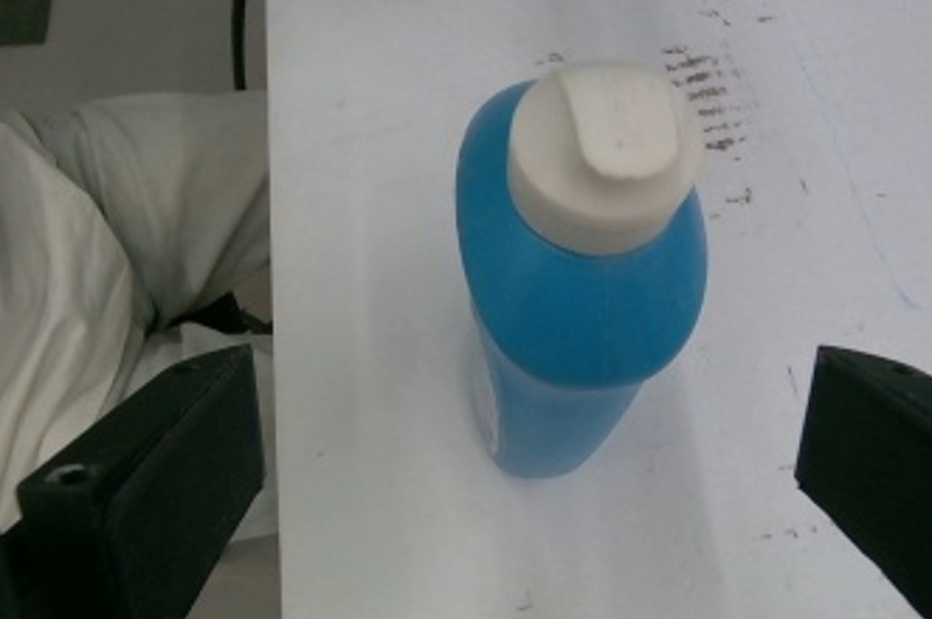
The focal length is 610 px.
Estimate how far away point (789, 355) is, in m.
0.283
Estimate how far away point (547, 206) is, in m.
0.101
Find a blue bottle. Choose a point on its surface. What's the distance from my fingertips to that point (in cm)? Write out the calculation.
Where the fingertips would meet: at (520, 383), depth ≈ 11.2 cm
Blue bottle: at (578, 209), depth ≈ 9.8 cm
Ahead = object depth - fingertip depth = 9.8 - 11.2 = -1.4 cm
Right of the fingertips ≈ 0.8 cm
Down from the fingertips ≈ -2.9 cm
Total distance = √(ahead² + right² + down²) = √((-1.4)² + 0.8² + (-2.9)²) = 3.3 cm
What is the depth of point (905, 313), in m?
0.289
